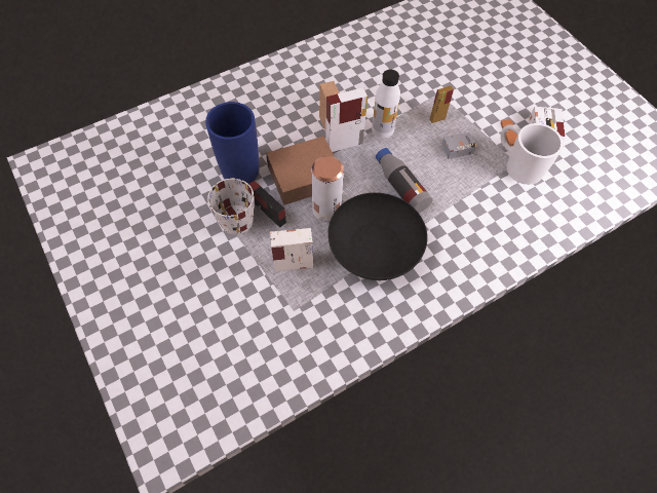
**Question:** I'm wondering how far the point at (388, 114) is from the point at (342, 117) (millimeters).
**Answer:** 99 mm.

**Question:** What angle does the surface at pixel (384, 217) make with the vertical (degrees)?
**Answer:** 62 degrees.

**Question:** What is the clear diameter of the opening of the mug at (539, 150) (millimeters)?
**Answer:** 72 mm.

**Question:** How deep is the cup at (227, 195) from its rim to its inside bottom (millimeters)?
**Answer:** 71 mm.

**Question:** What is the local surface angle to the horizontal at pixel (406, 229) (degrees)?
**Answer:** 31 degrees.

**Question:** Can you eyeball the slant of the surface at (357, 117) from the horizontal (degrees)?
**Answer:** 90 degrees.

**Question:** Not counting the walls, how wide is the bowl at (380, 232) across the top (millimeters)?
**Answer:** 170 mm.

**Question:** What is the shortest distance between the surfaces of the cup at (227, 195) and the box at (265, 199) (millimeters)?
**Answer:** 11 mm.

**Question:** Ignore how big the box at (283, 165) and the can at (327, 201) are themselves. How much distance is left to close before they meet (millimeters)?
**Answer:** 13 mm.

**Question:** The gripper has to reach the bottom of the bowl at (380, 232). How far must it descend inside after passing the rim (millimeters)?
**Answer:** 40 mm.

